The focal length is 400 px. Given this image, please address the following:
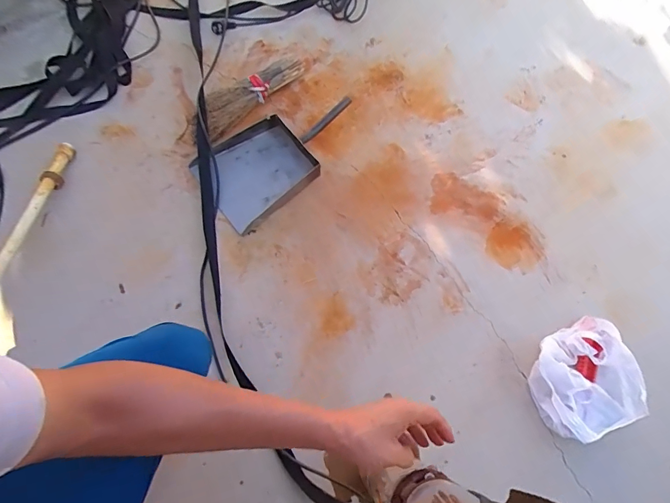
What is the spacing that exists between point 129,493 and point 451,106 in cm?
102.1

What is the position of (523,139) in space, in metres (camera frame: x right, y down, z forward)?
(0.487, -0.289, 1.047)

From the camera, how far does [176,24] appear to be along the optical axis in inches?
39.08

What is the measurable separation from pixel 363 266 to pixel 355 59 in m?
0.534

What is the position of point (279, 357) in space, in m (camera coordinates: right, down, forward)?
(-0.114, 0.218, 0.833)

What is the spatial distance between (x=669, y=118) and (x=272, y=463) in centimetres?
130.9

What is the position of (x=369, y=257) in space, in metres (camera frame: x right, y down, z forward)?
(0.078, 0.014, 0.910)

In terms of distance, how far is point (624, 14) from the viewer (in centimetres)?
115.8

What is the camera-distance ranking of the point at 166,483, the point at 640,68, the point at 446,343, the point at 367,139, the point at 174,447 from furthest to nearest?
the point at 640,68 > the point at 367,139 > the point at 446,343 > the point at 166,483 > the point at 174,447

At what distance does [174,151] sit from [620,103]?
1.158 meters

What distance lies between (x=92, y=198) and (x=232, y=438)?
0.721 metres

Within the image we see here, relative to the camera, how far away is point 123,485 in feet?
1.387

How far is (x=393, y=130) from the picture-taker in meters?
1.016

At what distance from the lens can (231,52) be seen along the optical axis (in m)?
1.012

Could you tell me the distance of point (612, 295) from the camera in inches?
34.97

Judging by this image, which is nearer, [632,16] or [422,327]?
[422,327]

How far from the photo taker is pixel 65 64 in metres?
0.935

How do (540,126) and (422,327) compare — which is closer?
(422,327)

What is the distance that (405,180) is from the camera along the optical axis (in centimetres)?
97.2

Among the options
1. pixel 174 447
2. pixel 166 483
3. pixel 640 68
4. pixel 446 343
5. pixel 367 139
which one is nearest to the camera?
pixel 174 447

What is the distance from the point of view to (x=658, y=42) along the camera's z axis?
3.694 ft

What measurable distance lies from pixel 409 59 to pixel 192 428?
1007 mm

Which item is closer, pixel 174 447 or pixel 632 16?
pixel 174 447
